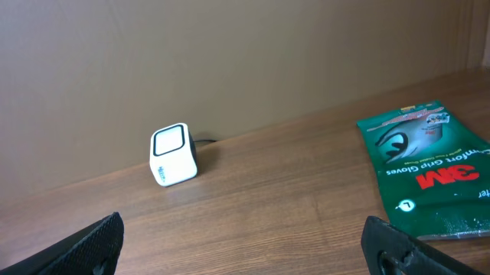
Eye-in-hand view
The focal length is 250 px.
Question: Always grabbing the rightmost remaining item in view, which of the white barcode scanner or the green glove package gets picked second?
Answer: the white barcode scanner

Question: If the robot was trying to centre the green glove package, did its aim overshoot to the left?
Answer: yes

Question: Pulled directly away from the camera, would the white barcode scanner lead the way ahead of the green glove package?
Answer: yes

